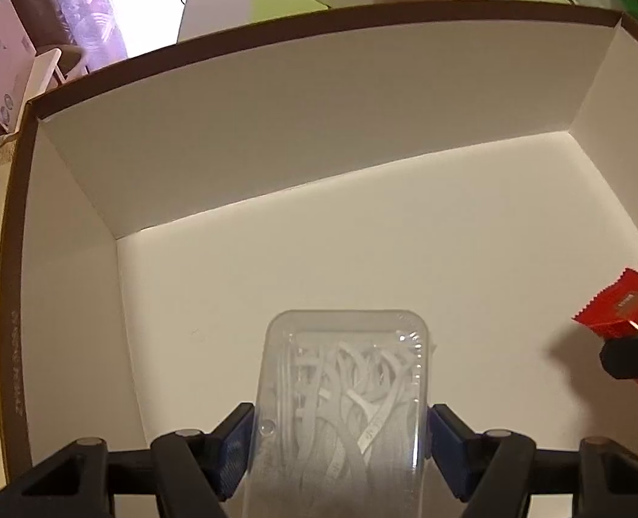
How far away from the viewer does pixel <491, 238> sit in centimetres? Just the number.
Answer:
26.1
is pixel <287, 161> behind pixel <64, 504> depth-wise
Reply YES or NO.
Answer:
YES.
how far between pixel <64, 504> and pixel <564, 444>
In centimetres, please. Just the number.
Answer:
22.9
